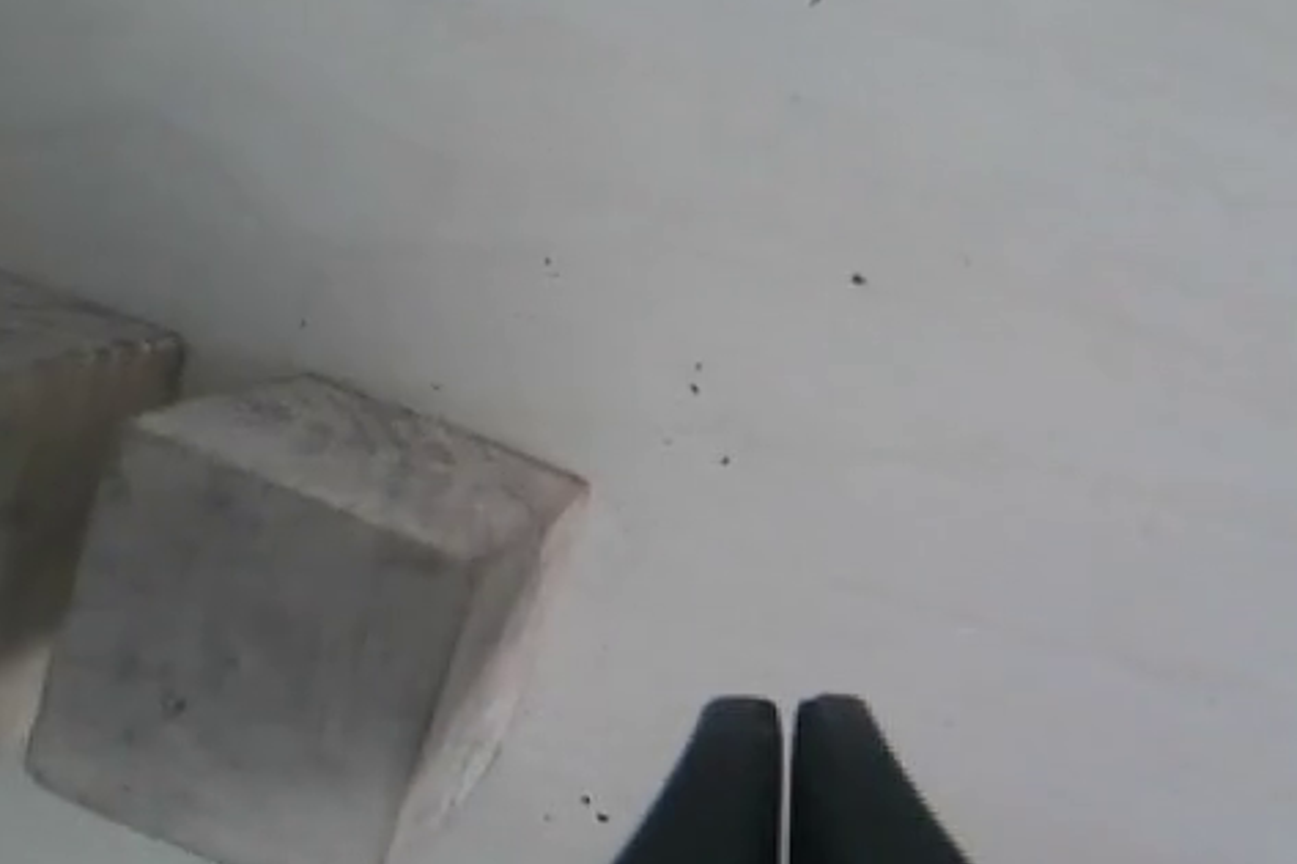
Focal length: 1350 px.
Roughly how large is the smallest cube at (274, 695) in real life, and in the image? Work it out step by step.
Real span ≈ 5.4 cm
Edges: (217, 858), (378, 400)
Span in the image = √((378 - 217)² + (858 - 400)²) = 485 px
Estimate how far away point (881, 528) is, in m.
0.163
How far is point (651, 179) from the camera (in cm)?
16.0
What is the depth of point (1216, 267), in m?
0.153
